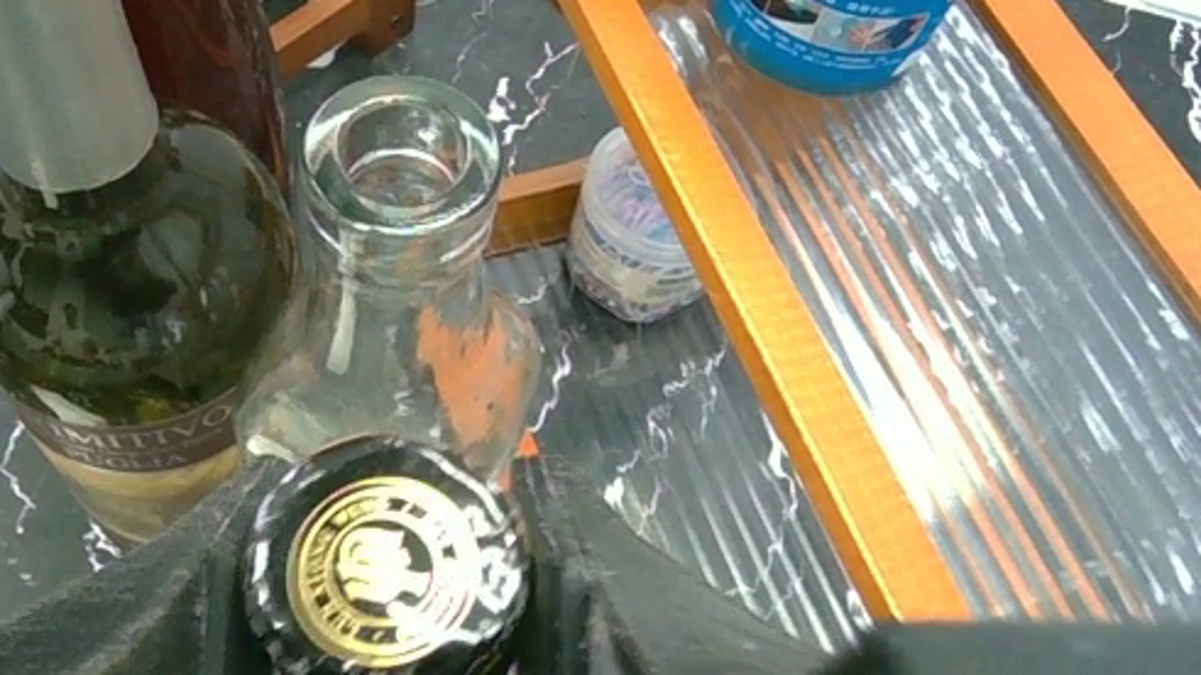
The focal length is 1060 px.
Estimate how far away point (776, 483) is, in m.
0.413
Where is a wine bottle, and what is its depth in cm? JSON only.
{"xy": [116, 238], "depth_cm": 19.9}
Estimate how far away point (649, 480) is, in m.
0.410
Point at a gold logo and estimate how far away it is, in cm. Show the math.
Position in the image: (390, 539)
Opposite edges: (380, 669), (387, 478)
Apparent size = √((387 - 380)² + (669 - 478)²) = 191 px
Actual size ≈ 2.1 cm
Depth = focal length · actual size / apparent size = 1060 · 2.1 / 191 = 11.7 cm
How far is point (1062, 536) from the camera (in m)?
0.249
